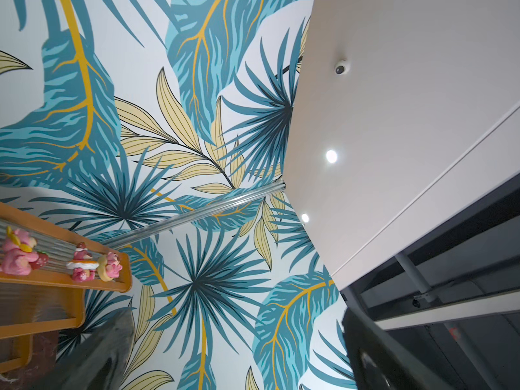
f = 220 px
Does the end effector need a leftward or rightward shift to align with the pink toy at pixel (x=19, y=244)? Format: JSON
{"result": "left"}

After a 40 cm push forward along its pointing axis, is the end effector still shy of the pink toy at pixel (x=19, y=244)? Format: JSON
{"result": false}

